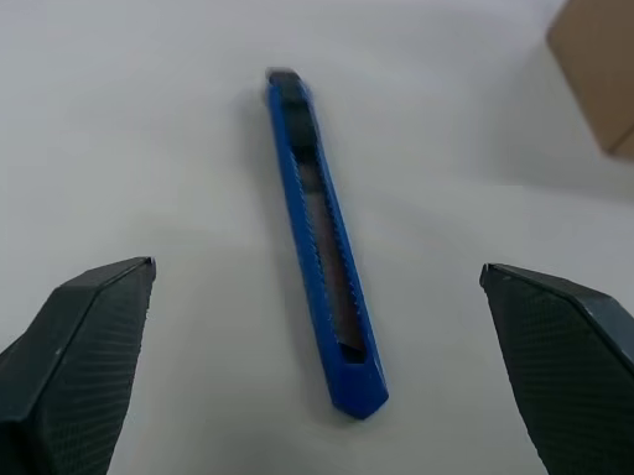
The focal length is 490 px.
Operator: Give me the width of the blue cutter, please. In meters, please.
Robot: 0.014 m
